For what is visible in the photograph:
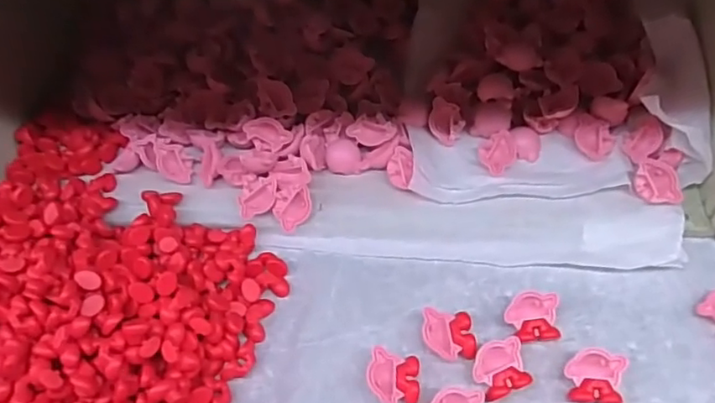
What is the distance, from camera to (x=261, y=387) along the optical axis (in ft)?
1.314

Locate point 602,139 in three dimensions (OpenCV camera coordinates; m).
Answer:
(0.188, -0.047, 0.457)

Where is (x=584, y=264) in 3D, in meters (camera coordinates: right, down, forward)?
(0.162, 0.045, 0.424)

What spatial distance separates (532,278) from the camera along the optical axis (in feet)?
1.402

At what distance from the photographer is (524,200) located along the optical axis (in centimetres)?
44.2

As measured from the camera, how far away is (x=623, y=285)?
42.1 centimetres

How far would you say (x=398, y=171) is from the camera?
1.489 feet

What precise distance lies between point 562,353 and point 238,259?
9.28 inches

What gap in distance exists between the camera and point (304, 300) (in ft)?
1.419

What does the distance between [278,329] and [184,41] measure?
0.276 meters

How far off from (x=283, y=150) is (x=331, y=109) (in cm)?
5.3

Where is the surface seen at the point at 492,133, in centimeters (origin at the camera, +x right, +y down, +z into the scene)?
(10.7, -5.4, 47.0)

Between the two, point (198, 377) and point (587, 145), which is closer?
point (198, 377)

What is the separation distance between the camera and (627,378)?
0.384 metres

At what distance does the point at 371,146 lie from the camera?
47.2cm

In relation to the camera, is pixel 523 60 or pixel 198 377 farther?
pixel 523 60

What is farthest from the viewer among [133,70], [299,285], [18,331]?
[133,70]

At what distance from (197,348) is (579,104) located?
0.341 m

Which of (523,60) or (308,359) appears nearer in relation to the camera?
(308,359)

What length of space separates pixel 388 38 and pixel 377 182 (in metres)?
0.157

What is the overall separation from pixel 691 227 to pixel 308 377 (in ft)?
0.961

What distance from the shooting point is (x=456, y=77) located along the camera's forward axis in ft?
1.618

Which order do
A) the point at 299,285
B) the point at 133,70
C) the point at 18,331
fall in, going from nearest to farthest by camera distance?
the point at 18,331 < the point at 299,285 < the point at 133,70
